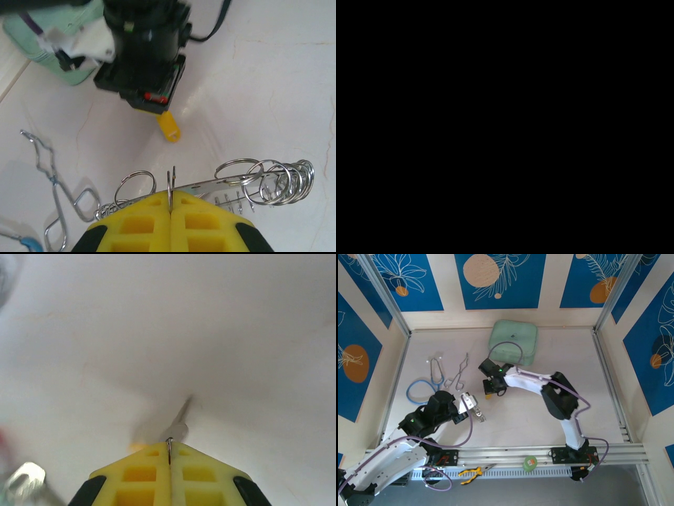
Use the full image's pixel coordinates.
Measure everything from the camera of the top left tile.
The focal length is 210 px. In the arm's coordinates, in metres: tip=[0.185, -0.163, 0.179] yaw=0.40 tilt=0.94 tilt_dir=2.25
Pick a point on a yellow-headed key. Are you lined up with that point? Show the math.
Yellow-headed key: pixel (169, 127)
Where the gripper would land if it went straight down: (224, 214)
Offset right in the picture ≈ -0.055 m
Offset up in the picture ≈ 0.106 m
Picture right, in the arm's axes = (cos(yaw), sin(yaw)) = (cos(0.40), sin(0.40)) = (0.921, 0.389)
Picture up, in the arm's axes = (-sin(yaw), cos(yaw)) = (-0.389, 0.921)
Move = offset right × picture right + offset up × picture up = -0.055 × (0.921, 0.389) + 0.106 × (-0.389, 0.921) = (-0.092, 0.076) m
Target = tip + move = (0.185, -0.163) + (-0.092, 0.076) = (0.093, -0.087) m
Length of the move = √((-0.092)² + 0.076²) = 0.119 m
Lined up (within 0.02 m)? 0.119 ≥ 0.02, so no
